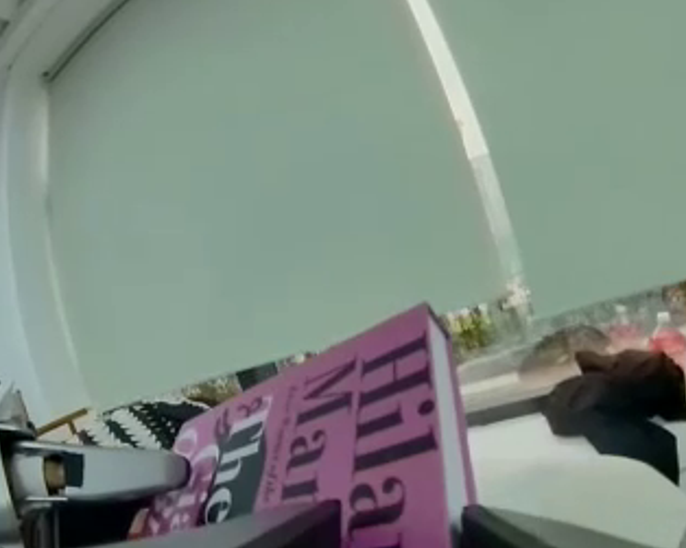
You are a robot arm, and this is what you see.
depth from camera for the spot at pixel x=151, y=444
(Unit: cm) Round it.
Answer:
Roughly 60 cm
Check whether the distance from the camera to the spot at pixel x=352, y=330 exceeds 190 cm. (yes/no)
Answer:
No
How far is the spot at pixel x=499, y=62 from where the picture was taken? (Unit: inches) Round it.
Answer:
Roughly 30 in
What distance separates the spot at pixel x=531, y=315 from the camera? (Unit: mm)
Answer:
Roughly 653 mm
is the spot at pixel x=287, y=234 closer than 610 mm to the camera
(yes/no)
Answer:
No
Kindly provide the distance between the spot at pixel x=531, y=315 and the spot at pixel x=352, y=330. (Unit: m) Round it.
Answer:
Roughly 0.45 m
